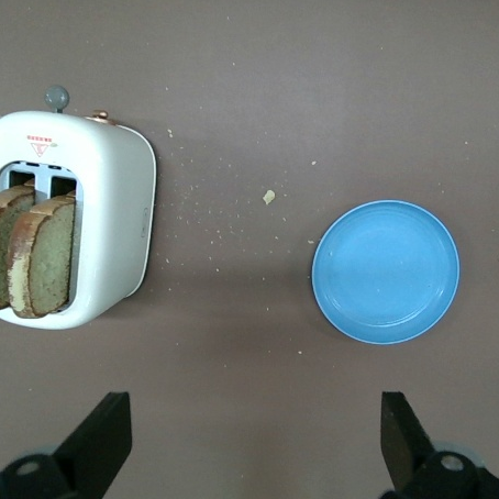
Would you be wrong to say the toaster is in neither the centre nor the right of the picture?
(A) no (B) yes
A
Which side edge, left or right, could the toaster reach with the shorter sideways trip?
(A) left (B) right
A
